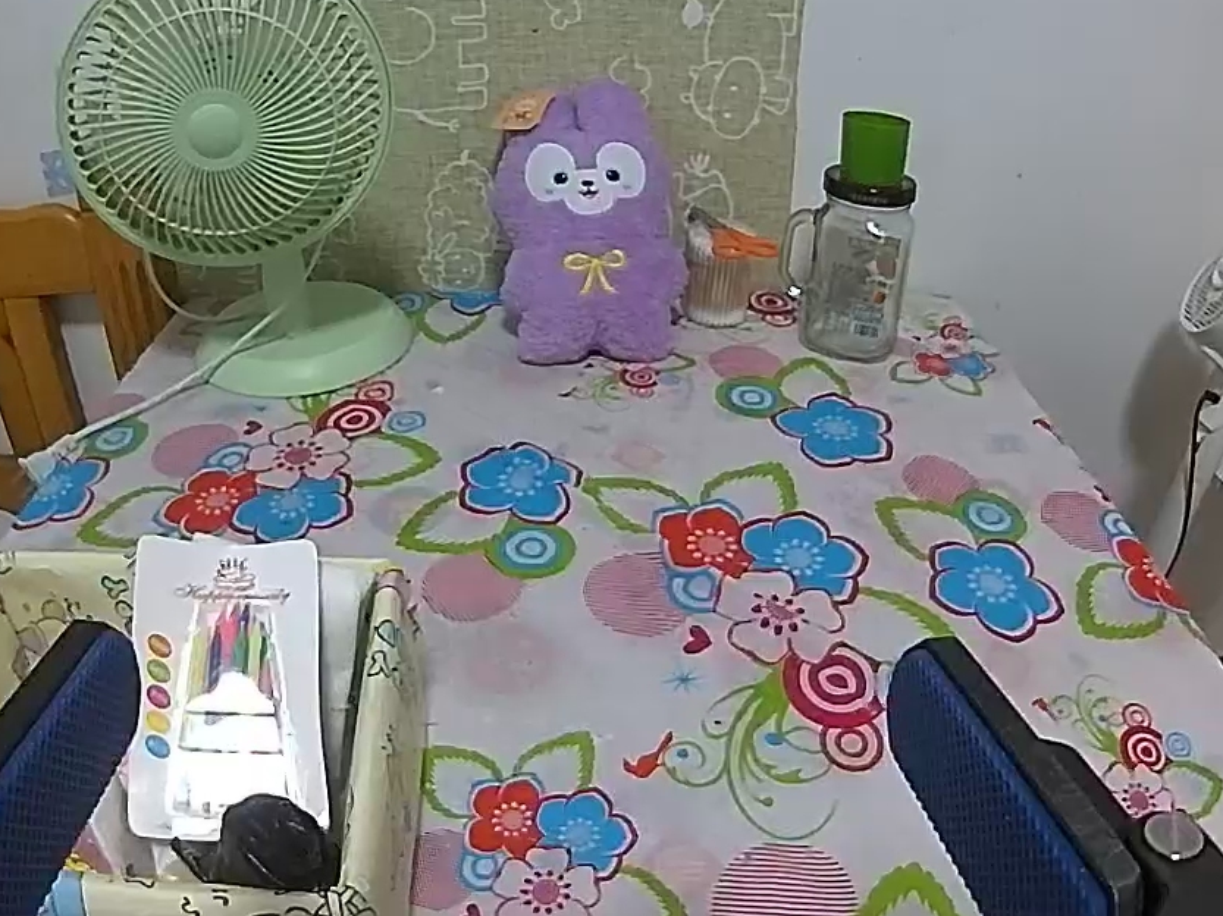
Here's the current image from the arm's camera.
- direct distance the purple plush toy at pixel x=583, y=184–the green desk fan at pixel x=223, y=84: 11.0 inches
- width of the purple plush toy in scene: 4.9 inches
